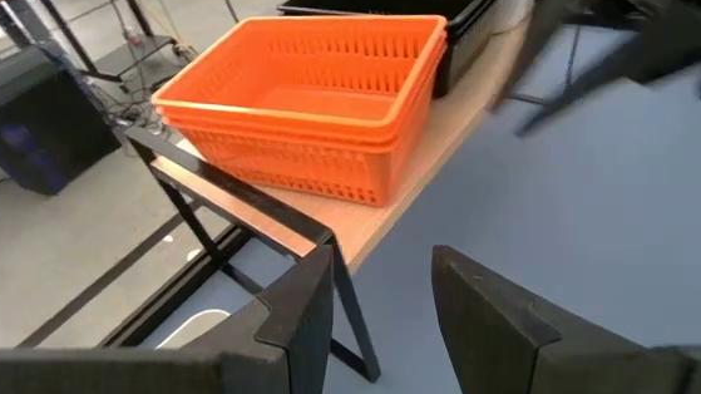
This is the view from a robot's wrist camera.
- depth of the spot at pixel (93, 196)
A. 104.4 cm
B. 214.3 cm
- B
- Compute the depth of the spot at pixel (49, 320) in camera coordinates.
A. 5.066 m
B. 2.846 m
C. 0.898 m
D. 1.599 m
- D
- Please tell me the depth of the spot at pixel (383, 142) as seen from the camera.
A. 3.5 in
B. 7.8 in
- B
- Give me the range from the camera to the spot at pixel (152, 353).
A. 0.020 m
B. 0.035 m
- B
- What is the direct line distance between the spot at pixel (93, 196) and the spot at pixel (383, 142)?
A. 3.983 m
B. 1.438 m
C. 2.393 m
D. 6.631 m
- C
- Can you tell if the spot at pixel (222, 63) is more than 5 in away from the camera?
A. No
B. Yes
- B
